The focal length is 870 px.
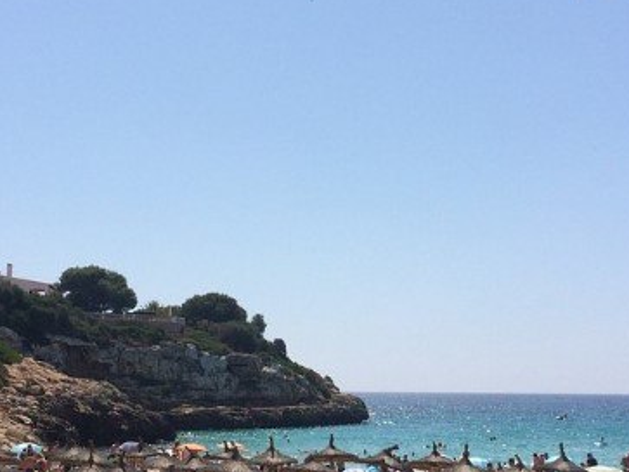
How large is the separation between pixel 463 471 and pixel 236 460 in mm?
5806

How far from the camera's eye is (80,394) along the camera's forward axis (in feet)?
217

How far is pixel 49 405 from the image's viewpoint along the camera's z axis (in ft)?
202

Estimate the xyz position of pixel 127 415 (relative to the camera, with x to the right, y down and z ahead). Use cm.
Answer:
(-1540, 1475, 6981)

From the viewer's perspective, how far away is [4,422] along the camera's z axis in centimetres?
5169

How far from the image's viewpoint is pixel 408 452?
251ft

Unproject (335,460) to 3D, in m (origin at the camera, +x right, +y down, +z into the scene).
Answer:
(0.69, 7.56, 28.81)

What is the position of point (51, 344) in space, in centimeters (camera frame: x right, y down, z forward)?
(-2435, 1002, 7850)

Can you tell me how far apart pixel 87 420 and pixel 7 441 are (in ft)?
61.6

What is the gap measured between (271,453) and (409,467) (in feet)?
20.3

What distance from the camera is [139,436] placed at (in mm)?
70063

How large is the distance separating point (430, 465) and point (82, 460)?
10996mm

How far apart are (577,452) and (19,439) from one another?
170 feet

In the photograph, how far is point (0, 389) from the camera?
2342 inches

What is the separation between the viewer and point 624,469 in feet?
117

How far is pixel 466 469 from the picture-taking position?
21903mm

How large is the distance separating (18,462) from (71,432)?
3079 cm

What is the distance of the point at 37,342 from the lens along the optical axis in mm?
78266
